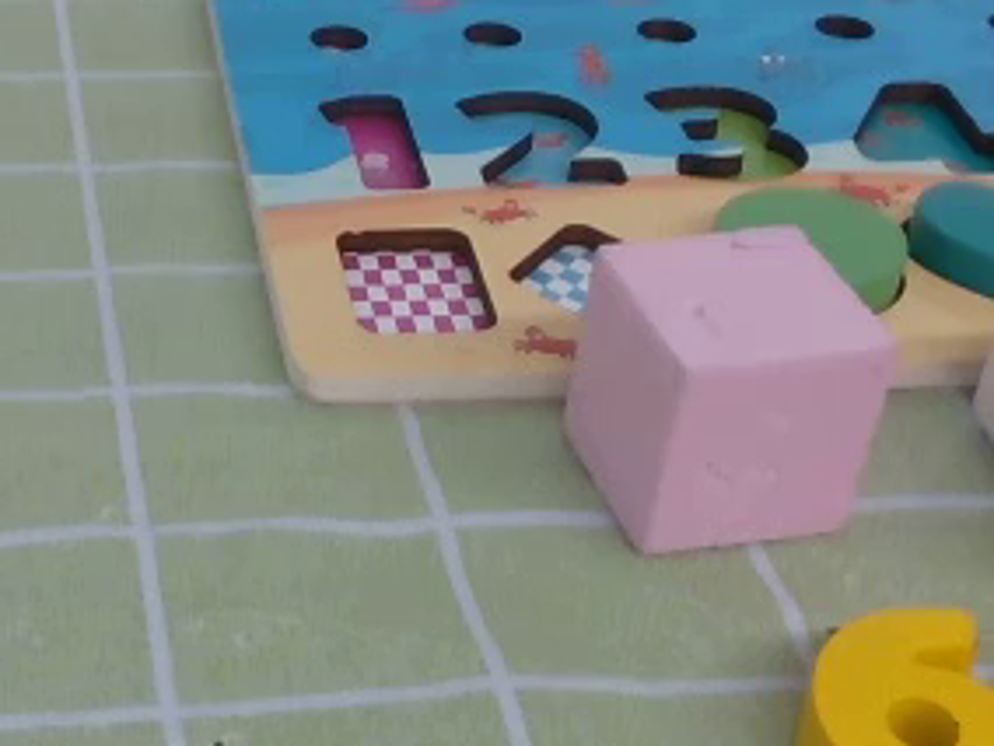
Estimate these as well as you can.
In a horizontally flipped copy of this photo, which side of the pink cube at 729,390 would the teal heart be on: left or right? left
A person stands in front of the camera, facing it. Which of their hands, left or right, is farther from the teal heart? right
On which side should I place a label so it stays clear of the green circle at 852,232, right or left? left
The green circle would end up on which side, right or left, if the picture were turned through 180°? left
